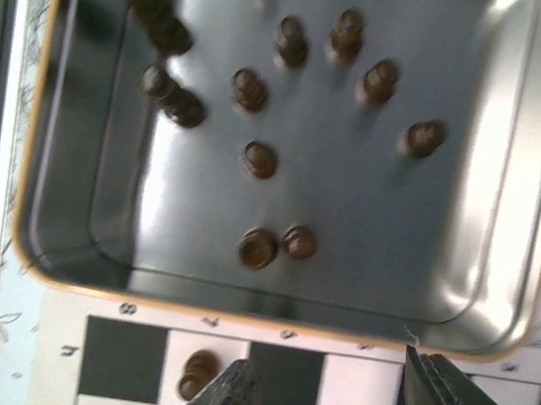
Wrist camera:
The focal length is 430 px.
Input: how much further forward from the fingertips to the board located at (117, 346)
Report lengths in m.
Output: 0.078 m
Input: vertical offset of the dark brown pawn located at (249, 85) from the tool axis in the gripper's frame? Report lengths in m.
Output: 0.051 m up
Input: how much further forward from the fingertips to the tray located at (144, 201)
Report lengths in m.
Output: 0.104 m
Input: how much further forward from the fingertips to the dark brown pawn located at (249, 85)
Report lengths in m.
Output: 0.103 m
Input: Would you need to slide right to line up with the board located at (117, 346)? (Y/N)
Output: N
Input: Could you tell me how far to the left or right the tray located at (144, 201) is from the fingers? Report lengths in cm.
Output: 9.0 cm to the left
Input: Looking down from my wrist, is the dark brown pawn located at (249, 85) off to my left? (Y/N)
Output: Y
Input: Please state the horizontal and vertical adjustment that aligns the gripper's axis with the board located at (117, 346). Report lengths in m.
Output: 0.104 m to the left, then 0.061 m down
